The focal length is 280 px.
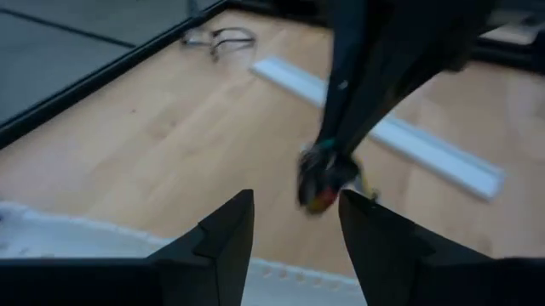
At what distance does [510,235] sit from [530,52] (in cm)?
43.5

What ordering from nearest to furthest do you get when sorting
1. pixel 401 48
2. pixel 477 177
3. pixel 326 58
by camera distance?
pixel 401 48, pixel 477 177, pixel 326 58

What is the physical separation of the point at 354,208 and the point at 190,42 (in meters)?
0.537

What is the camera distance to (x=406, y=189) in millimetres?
319

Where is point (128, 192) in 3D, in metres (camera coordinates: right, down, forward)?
(-0.163, 0.041, 0.305)

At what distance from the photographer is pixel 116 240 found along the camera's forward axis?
0.873 feet

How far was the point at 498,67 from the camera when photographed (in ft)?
1.692

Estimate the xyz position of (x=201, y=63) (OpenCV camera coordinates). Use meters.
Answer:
(-0.132, -0.167, 0.498)

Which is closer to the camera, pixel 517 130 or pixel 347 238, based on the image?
pixel 347 238

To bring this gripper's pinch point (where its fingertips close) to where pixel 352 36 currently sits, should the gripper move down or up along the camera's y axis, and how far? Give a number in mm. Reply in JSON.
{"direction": "up", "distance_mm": 76}

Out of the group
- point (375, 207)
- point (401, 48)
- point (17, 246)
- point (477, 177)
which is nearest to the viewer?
point (375, 207)

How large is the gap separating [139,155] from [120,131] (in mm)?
58

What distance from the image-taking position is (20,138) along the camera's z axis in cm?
35.6

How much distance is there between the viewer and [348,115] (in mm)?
126

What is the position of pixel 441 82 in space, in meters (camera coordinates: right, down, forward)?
(0.292, -0.128, 0.477)

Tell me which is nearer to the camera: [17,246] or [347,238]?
[347,238]

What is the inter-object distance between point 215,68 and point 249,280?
36.9cm

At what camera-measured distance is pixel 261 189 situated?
0.314 m

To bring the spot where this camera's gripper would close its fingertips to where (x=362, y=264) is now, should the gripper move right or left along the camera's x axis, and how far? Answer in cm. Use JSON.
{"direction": "right", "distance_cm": 1.8}

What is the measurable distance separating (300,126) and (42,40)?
7.438ft

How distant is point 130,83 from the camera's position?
44.9 centimetres

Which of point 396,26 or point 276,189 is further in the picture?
point 276,189

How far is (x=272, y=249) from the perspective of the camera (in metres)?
0.265

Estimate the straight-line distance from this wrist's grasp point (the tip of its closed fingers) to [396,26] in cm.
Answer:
8.6

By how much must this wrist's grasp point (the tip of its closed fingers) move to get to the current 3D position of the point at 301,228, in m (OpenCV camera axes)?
(0.017, 0.055, 0.172)

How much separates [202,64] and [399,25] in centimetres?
43.4

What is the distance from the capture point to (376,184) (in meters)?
0.322
